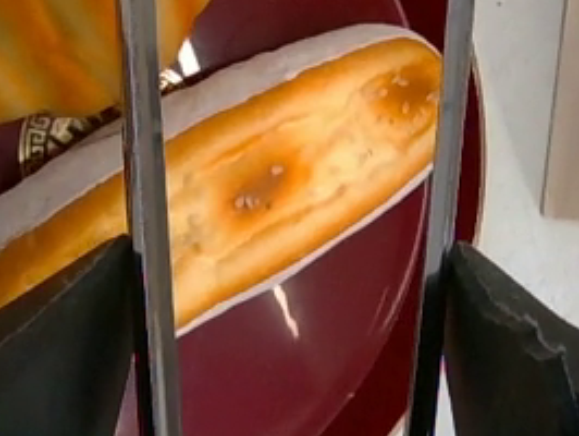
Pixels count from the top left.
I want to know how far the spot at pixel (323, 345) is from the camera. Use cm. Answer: 35cm
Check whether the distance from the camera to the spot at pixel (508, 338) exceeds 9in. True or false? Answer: False
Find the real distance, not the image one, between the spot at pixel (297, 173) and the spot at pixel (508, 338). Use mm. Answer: 190mm
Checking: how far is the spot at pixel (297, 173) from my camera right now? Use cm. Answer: 29cm
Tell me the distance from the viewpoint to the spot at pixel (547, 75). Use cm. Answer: 41cm
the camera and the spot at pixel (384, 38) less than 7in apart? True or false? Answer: False
